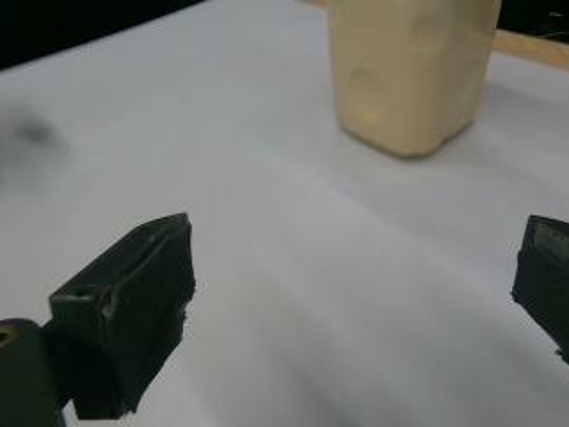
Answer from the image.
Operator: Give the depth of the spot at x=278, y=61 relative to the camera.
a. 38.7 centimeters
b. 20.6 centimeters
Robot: a
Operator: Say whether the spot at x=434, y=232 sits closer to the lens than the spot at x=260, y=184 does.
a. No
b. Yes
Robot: b
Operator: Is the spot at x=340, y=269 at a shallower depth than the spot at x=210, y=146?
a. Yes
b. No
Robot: a
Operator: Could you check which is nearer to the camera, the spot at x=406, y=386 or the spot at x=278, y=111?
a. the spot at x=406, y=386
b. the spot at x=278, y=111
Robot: a
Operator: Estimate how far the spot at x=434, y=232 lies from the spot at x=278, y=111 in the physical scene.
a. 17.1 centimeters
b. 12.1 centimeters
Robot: a
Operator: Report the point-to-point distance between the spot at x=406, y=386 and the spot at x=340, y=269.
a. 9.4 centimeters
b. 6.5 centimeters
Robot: b
